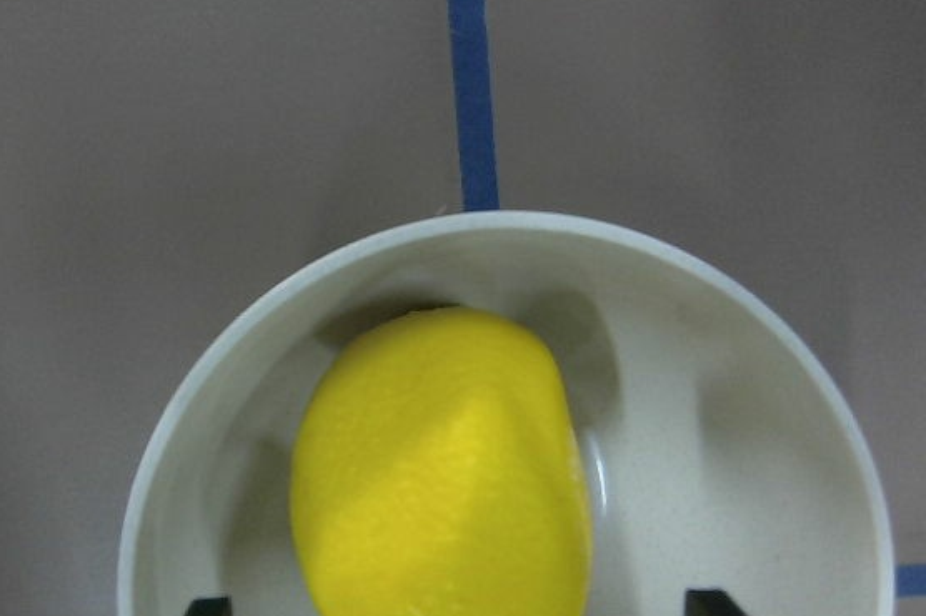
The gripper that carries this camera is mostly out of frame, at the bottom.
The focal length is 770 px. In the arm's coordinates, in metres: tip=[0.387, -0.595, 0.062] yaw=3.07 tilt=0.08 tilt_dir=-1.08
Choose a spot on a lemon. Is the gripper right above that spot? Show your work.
Lemon: pixel (438, 500)
Going straight down, the gripper lands at: (453, 611)
Error right in the picture ≈ -0.003 m
Error up in the picture ≈ 0.023 m
Picture right, in the arm's axes = (cos(yaw), sin(yaw)) = (cos(3.07), sin(3.07)) = (-0.997, 0.072)
Picture up, in the arm's axes = (-sin(yaw), cos(yaw)) = (-0.072, -0.997)
Move = error right × picture right + error up × picture up = -0.003 × (-0.997, 0.072) + 0.023 × (-0.072, -0.997) = (0.001, -0.023) m
Target = tip + move = (0.387, -0.595) + (0.001, -0.023) = (0.388, -0.618) m
Distance to move = √(0.001² + (-0.023)²) = 0.023 m
Lined up (within 0.02 m)? 0.023 ≥ 0.02, so no
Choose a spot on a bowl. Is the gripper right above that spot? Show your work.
Bowl: pixel (728, 458)
Going straight down, the gripper lands at: (453, 611)
Error right in the picture ≈ 0.073 m
Error up in the picture ≈ 0.022 m
Picture right, in the arm's axes = (cos(yaw), sin(yaw)) = (cos(3.07), sin(3.07)) = (-0.997, 0.072)
Picture up, in the arm's axes = (-sin(yaw), cos(yaw)) = (-0.072, -0.997)
Move = error right × picture right + error up × picture up = 0.073 × (-0.997, 0.072) + 0.022 × (-0.072, -0.997) = (-0.074, -0.017) m
Target = tip + move = (0.387, -0.595) + (-0.074, -0.017) = (0.313, -0.612) m
Distance to move = √((-0.074)² + (-0.017)²) = 0.076 m
Lined up (within 0.02 m)? 0.076 ≥ 0.02, so no
